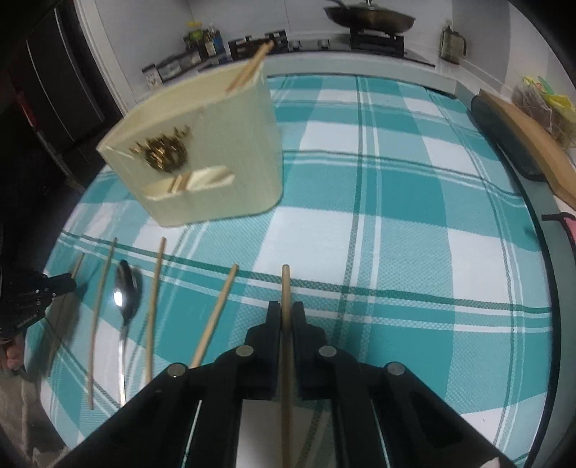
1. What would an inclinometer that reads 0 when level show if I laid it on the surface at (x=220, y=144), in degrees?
90
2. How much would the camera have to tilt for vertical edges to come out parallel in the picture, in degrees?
55
